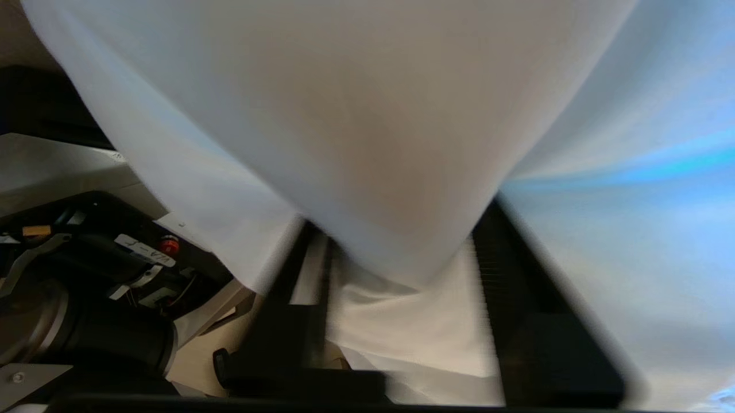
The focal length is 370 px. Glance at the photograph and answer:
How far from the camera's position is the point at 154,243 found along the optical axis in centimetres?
51.8

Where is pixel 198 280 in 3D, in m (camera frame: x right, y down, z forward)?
(-0.320, 0.121, 0.693)

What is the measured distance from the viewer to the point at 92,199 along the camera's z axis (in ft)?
1.403

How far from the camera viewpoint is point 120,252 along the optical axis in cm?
54.0

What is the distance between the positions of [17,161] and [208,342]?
20.58 inches

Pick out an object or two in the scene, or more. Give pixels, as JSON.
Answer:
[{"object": "duvet", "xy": [356, 115]}]

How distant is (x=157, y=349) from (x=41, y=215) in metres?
0.218

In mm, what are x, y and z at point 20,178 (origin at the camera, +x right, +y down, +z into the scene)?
(-361, -39, 381)

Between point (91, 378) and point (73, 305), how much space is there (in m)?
0.088

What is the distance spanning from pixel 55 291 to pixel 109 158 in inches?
6.92

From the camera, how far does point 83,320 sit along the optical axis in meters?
0.430

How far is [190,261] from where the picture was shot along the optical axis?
565 millimetres

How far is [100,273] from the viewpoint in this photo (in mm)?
576

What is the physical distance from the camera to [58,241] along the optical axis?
49.7cm

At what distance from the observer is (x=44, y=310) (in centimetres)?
40.9
